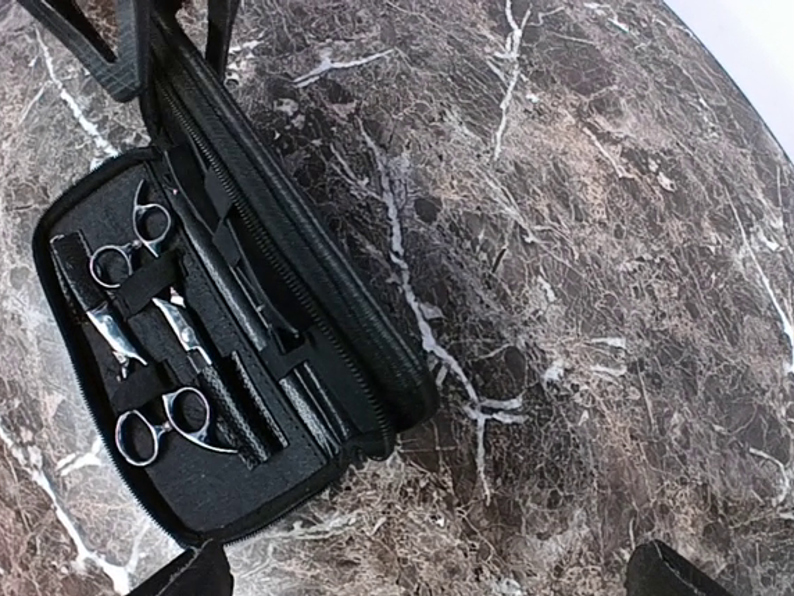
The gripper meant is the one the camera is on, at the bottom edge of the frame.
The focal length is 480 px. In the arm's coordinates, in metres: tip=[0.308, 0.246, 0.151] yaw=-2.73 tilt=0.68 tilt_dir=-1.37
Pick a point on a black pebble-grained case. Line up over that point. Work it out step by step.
Black pebble-grained case: pixel (222, 313)
Where the gripper would land: (384, 497)
Offset right in the picture ~ -0.085 m
Offset up in the picture ~ 0.091 m
Picture right, in the arm's axes = (cos(yaw), sin(yaw)) = (cos(-2.73), sin(-2.73)) = (-0.916, -0.400)
Picture up, in the arm's axes = (-sin(yaw), cos(yaw)) = (0.400, -0.916)
Move = offset right * picture right + offset up * picture up = -0.085 * (-0.916, -0.400) + 0.091 * (0.400, -0.916) = (0.114, -0.049) m
Target = tip + move = (0.308, 0.246) + (0.114, -0.049) = (0.422, 0.197) m
Length of the move = sqrt(0.114**2 + (-0.049)**2) = 0.124 m
Lined up to begin with (within 0.02 m)? 0.124 >= 0.02, so no
